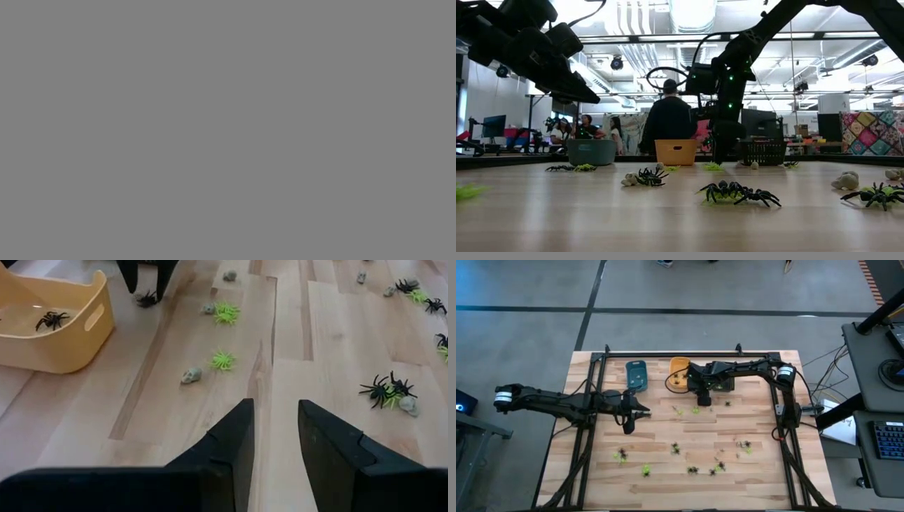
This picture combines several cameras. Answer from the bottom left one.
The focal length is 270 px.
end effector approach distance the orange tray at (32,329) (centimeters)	18
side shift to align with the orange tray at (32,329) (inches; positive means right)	-10
